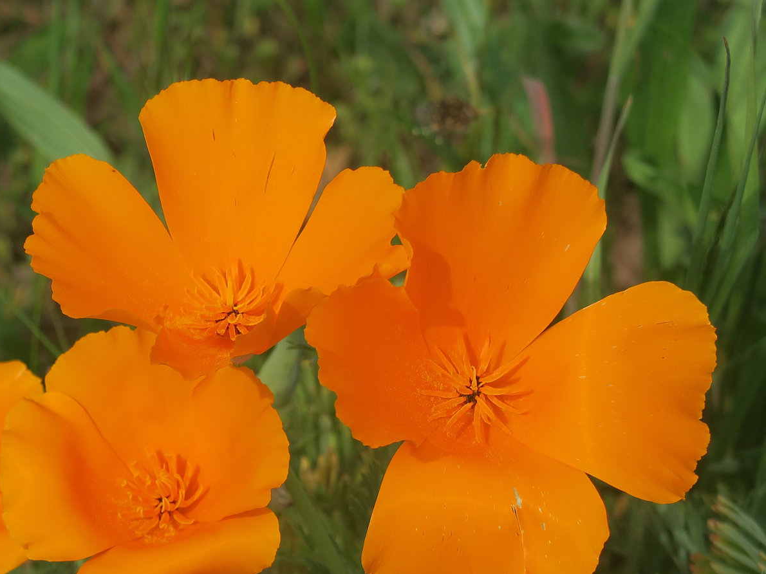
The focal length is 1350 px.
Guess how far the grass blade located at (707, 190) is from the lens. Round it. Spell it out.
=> Twenty-three centimetres
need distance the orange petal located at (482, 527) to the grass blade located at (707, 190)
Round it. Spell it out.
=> Eight centimetres
